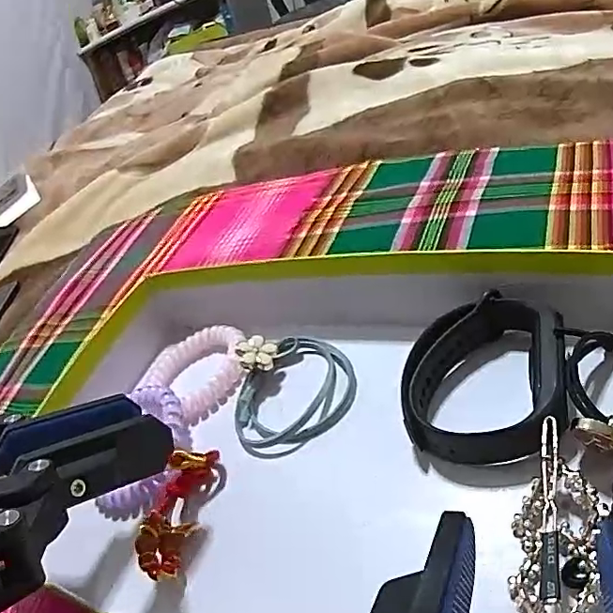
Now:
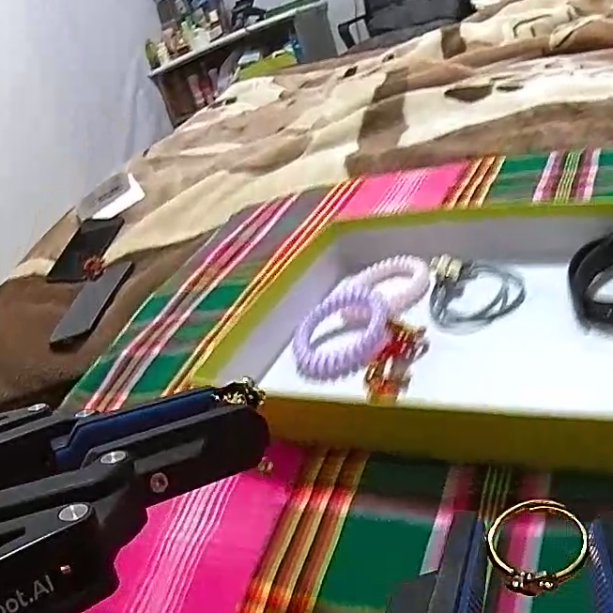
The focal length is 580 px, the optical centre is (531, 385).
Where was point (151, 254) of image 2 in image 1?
[35, 273]
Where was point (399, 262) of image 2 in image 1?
[217, 333]
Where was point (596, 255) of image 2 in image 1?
[451, 338]
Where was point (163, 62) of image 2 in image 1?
[92, 39]
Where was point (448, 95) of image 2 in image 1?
[357, 71]
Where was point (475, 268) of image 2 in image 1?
[299, 348]
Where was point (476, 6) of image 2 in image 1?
out of view
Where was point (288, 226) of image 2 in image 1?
[131, 264]
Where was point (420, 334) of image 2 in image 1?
[211, 463]
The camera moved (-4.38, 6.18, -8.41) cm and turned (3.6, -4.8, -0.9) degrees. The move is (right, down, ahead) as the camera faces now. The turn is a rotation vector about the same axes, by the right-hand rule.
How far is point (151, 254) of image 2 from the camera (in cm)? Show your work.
Match in image 1: (35, 273)
Lens distortion: too large to triangulate
Estimated depth ≈ 62.6 cm
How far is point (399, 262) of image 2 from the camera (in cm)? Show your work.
Match in image 1: (217, 333)
Lens distortion: too large to triangulate
Estimated depth ≈ 32.8 cm
